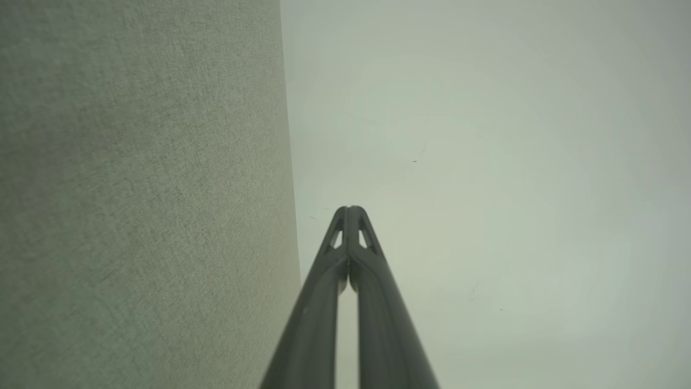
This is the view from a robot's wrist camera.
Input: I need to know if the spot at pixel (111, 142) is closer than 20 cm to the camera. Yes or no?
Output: Yes
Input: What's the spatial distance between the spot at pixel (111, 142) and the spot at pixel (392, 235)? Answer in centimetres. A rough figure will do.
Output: About 63 cm
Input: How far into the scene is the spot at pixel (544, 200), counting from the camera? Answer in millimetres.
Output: About 567 mm
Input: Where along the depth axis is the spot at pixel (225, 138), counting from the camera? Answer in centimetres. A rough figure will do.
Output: About 18 cm
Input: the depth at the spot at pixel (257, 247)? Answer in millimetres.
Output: About 254 mm
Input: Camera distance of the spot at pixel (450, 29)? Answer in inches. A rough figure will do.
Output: About 18 in
